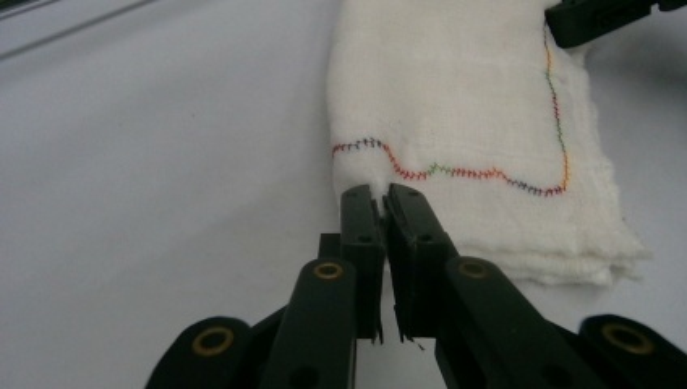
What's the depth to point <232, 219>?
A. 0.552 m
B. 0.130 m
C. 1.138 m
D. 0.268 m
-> B.
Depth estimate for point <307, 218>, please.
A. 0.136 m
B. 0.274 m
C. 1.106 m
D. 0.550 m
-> A.
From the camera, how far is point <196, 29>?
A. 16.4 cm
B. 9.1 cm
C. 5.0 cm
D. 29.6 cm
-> A.
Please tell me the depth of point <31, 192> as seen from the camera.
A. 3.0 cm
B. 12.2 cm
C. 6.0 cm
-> B.
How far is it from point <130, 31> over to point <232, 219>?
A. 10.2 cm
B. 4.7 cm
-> A.
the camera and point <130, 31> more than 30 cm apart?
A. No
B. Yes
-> A.
